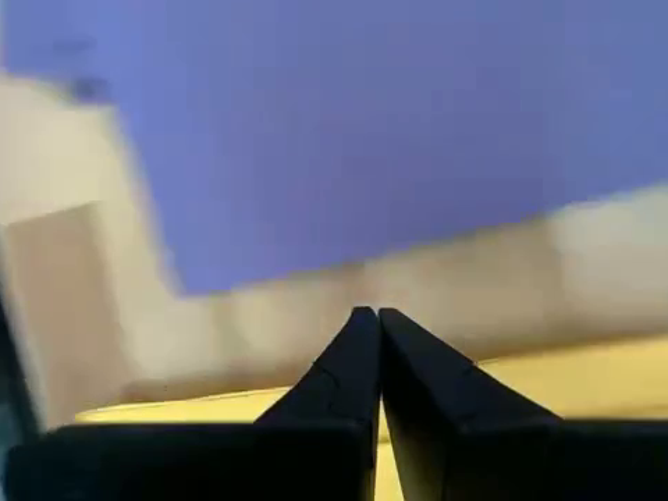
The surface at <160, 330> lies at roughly 149 mm from the camera.
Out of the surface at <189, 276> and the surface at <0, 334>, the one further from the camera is the surface at <0, 334>.
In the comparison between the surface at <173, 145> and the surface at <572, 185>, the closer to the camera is the surface at <572, 185>.
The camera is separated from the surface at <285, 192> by 128 mm.
